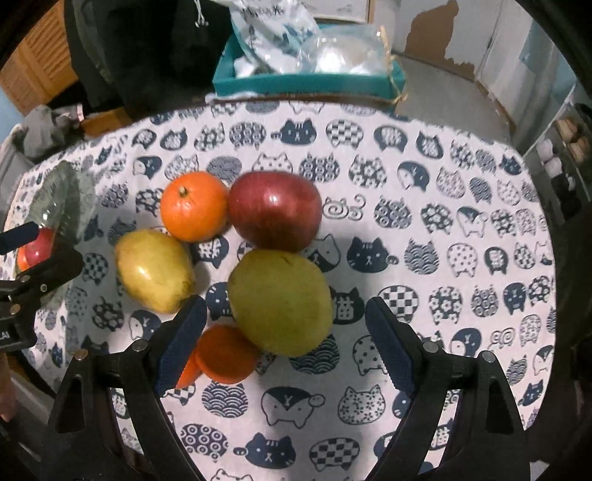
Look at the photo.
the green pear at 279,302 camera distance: 13.1 centimeters
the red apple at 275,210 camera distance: 14.8 centimeters
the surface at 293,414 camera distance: 14.2 centimeters
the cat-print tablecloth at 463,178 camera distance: 20.4 centimeters
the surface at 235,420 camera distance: 14.0 centimeters
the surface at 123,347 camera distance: 16.5 centimeters
